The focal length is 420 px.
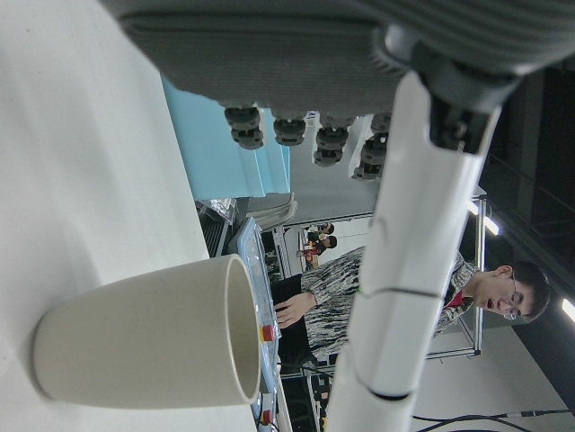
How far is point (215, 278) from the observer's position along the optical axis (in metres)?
0.198

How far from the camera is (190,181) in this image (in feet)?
1.699

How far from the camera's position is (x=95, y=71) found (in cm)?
31.7

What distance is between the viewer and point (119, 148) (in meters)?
0.339

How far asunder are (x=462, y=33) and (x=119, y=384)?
20.3 centimetres

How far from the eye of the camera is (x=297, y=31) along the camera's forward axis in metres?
0.072

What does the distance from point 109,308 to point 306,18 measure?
0.181m

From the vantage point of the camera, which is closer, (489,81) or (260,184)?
(489,81)

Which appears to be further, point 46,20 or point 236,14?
point 46,20

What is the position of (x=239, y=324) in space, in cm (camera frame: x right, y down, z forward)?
(-3.1, 6.8, 25.7)

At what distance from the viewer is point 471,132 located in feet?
0.236

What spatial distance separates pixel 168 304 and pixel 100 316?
0.037m

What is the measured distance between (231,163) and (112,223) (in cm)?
21.1

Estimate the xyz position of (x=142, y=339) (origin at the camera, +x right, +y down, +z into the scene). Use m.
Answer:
(-0.068, 0.058, 0.192)

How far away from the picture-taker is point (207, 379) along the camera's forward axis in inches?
7.39

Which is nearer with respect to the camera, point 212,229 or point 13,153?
point 13,153

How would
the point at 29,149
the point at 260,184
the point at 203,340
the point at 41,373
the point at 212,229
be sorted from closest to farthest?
the point at 203,340, the point at 41,373, the point at 29,149, the point at 260,184, the point at 212,229

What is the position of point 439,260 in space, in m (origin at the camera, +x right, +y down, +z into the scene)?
(0.030, 0.009, 0.083)

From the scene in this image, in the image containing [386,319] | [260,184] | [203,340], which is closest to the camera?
[386,319]

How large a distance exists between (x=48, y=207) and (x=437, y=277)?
0.232 meters

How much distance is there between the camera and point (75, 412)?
239 millimetres

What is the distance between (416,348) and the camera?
9.1 cm

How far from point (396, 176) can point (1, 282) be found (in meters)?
0.202
